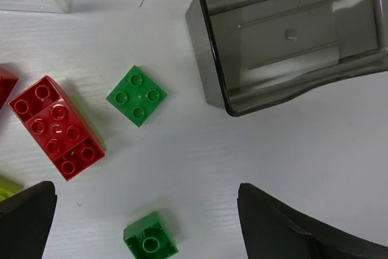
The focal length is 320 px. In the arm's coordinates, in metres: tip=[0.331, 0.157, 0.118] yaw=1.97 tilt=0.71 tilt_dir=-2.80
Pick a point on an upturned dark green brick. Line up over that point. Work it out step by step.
Upturned dark green brick: at (151, 242)
Going straight down, the gripper lands at: (145, 152)
Offset right in the picture ≈ 0.004 m
Offset up in the picture ≈ -0.069 m
Picture right, in the arm's axes = (cos(yaw), sin(yaw)) = (cos(1.97), sin(1.97)) = (-0.389, 0.921)
Picture up, in the arm's axes = (-sin(yaw), cos(yaw)) = (-0.921, -0.389)
Move = offset right · picture right + offset up · picture up = 0.004 · (-0.389, 0.921) + (-0.069) · (-0.921, -0.389) = (0.062, 0.031) m
New position = tip + move = (0.331, 0.157) + (0.062, 0.031) = (0.393, 0.188) m
Length of the move = √(0.062² + 0.031²) = 0.069 m
Already lined up (within 0.02 m)? 0.069 ≥ 0.02, so no
